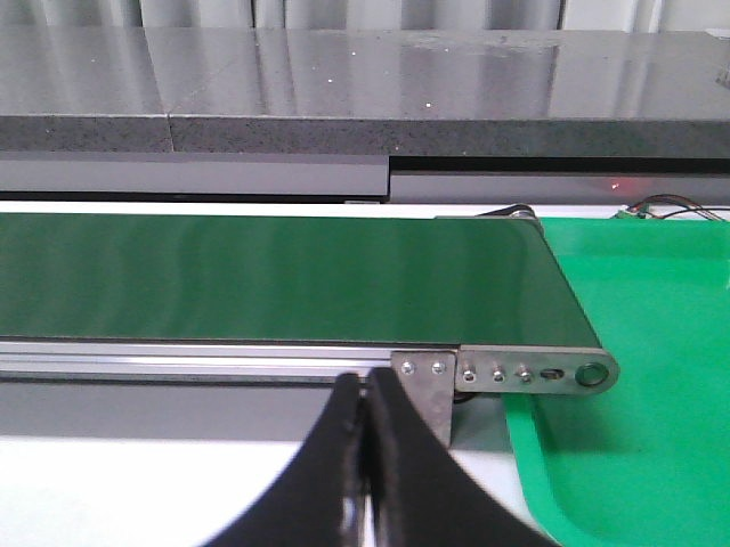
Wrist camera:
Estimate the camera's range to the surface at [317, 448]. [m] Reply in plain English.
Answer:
The estimated depth of the surface at [317, 448] from the camera is 0.084m.
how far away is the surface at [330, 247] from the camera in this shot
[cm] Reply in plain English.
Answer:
Seen from the camera, the surface at [330, 247] lies at a depth of 37.8cm.
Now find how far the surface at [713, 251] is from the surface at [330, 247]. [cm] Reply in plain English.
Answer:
Measured in 3D, the distance from the surface at [330, 247] to the surface at [713, 251] is 34.6cm.
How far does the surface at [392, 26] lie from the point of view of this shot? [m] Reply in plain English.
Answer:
The surface at [392, 26] lies at roughly 1.096m from the camera.
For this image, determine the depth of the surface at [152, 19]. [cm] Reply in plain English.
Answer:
From the viewpoint of this photo, the surface at [152, 19] is 109.1cm away.
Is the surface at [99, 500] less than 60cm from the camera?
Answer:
Yes.
